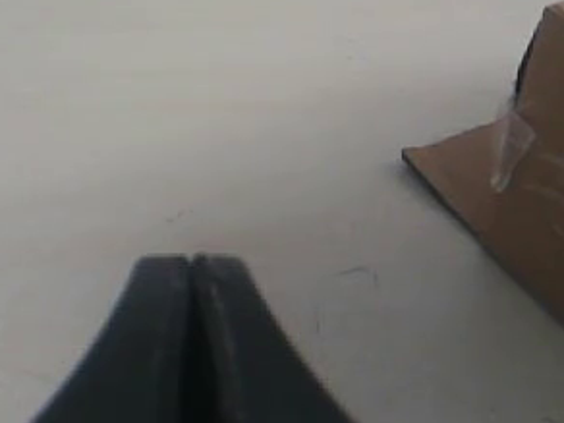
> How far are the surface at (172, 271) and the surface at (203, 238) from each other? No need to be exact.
Approximately 27 cm
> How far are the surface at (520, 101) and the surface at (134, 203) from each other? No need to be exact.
Approximately 16 cm
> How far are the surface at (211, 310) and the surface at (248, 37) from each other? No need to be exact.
Approximately 40 cm
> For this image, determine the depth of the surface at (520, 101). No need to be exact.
Approximately 33 cm
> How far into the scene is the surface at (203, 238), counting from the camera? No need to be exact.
Approximately 38 cm
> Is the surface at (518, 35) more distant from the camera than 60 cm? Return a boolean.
False
